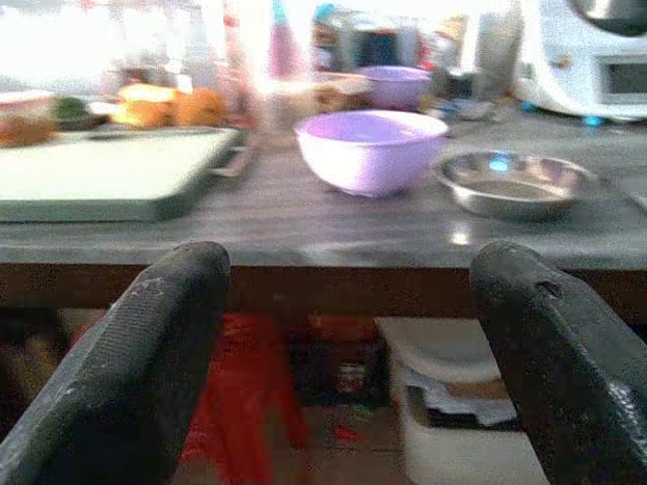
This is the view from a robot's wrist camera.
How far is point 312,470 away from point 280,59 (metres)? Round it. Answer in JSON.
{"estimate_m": 0.84}
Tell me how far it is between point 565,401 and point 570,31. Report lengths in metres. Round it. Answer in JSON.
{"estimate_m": 0.78}
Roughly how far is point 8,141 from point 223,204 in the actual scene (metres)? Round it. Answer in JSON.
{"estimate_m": 0.37}
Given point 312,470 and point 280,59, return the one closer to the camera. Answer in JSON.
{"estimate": "point 280,59"}
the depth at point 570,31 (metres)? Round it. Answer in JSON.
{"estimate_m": 0.66}
